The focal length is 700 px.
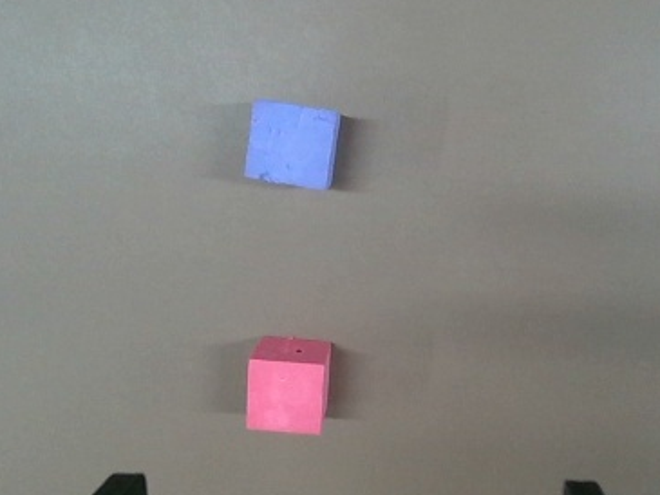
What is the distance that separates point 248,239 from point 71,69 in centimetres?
19.5

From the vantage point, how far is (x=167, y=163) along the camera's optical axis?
1.944 ft

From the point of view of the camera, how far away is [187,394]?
62.5cm

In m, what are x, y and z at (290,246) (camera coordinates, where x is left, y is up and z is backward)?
(0.032, 0.001, -0.595)

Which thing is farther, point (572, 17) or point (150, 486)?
point (150, 486)

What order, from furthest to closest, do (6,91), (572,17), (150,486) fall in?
(150,486), (6,91), (572,17)

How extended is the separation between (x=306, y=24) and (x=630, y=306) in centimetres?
35.9

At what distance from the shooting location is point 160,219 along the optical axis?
0.60m

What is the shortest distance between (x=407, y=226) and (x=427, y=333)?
3.71 inches

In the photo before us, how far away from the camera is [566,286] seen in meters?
0.58

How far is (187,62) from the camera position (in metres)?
0.58

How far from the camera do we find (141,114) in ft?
1.93

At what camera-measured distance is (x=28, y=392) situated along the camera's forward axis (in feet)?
2.08

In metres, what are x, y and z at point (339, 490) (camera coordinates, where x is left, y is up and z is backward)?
(-0.009, -0.219, -0.629)

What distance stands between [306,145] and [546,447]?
340 mm

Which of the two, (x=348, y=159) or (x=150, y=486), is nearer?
(x=348, y=159)

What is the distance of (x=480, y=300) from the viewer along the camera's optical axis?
59.0cm

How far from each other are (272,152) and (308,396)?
192mm

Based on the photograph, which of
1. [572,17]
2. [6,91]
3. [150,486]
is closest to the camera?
[572,17]

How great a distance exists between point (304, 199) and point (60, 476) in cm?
33.3

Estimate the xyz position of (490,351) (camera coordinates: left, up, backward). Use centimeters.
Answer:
(-14.0, -9.0, -59.6)

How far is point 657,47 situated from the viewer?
544mm

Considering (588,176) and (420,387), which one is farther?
(420,387)
